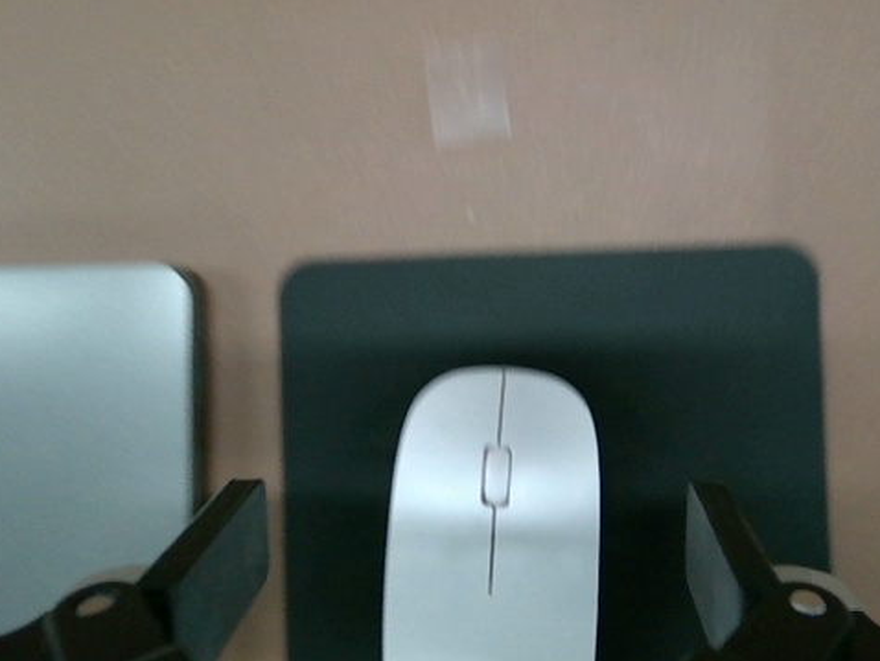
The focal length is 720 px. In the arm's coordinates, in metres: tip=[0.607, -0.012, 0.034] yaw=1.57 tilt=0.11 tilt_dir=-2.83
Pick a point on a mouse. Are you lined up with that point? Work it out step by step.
Mouse: at (490, 580)
Where the gripper would land: (485, 473)
Gap right in the picture ~ 0.001 m
Gap up in the picture ~ -0.025 m
Picture right, in the arm's axes = (cos(yaw), sin(yaw)) = (cos(1.57), sin(1.57)) = (0.001, 1.000)
Picture up, in the arm's axes = (-sin(yaw), cos(yaw)) = (-1.000, 0.001)
Move = gap right * picture right + gap up * picture up = 0.001 * (0.001, 1.000) + (-0.025) * (-1.000, 0.001) = (0.025, 0.001) m
New position = tip + move = (0.607, -0.012) + (0.025, 0.001) = (0.632, -0.011) m
Distance to move = sqrt(0.025**2 + 0.001**2) = 0.025 m
Lined up (within 0.02 m)? 0.025 >= 0.02, so no
